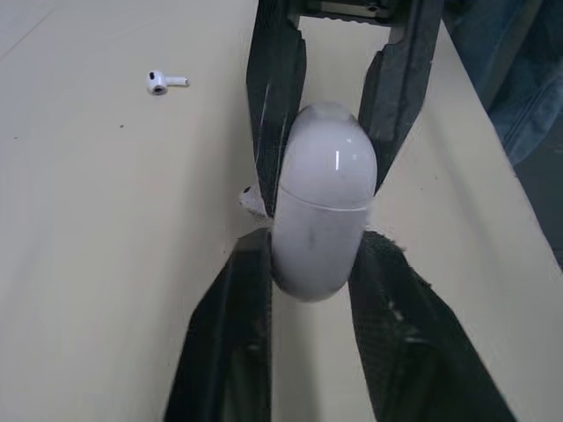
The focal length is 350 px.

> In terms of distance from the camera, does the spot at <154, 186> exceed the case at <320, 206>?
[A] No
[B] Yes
B
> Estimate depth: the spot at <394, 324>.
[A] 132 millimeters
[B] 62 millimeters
B
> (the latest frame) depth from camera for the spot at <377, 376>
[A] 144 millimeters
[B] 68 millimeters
B
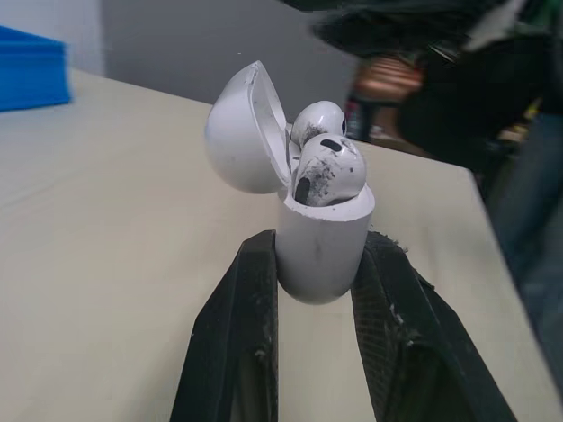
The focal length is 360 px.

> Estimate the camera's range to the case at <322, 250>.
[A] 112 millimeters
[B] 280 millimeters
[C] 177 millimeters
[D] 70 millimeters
D
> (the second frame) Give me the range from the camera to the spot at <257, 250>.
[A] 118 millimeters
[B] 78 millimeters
B
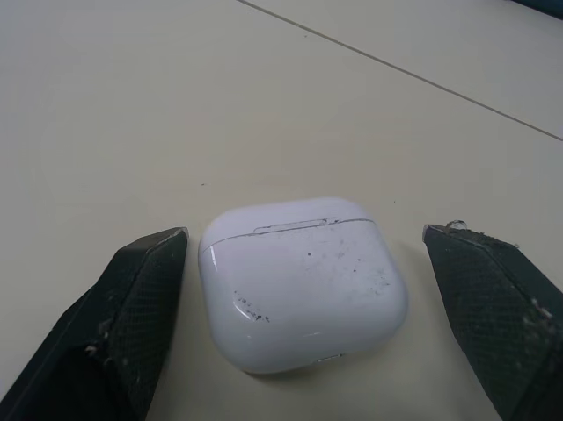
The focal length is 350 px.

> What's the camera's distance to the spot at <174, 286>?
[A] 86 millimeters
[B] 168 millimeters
A
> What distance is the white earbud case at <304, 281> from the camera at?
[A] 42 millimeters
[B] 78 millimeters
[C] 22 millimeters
B
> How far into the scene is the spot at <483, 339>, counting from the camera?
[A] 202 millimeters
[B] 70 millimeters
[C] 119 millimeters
B
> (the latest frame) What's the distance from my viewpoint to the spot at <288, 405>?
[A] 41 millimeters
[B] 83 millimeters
B
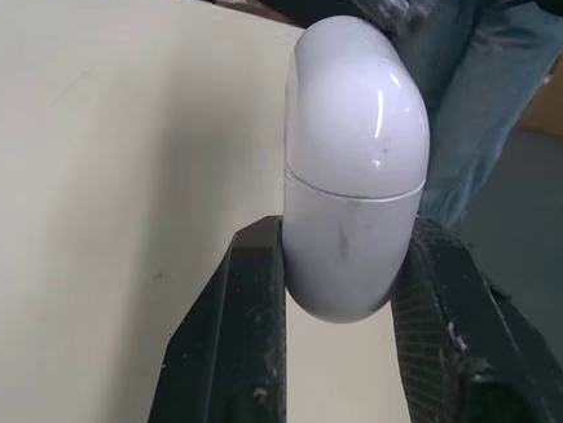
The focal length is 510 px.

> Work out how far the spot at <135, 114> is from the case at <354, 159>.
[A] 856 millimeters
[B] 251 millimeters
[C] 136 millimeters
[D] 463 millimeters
B
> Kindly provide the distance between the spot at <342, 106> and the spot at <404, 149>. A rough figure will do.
10 millimeters.
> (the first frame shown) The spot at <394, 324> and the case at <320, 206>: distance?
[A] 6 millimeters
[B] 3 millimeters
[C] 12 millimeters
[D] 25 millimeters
D
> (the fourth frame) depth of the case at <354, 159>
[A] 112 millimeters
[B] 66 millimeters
B
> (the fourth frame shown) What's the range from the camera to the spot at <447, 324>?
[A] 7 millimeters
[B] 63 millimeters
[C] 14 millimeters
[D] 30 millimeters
B
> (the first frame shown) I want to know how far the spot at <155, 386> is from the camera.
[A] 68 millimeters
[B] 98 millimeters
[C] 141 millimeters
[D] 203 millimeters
C
